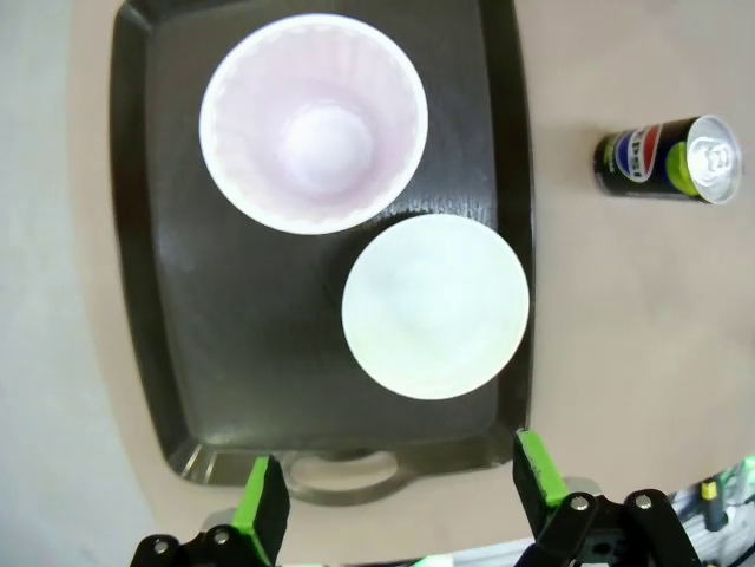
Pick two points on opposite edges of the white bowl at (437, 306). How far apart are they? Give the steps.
Actual size ≈ 12.5 cm
Edges: (435, 215), (435, 398)
Size in pixels = 398 - 215 = 183 px
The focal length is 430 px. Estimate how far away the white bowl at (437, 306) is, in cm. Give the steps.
Distance = focal length × actual size / size in pixels = 430 × 12.5 / 183 = 29.4 cm
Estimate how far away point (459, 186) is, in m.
0.286
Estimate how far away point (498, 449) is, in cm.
33.6
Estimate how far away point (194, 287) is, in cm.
27.7
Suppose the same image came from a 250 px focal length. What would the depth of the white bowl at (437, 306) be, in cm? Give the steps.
Distance = focal length × actual size / size in pixels = 250 × 12.5 / 183 = 17.1 cm
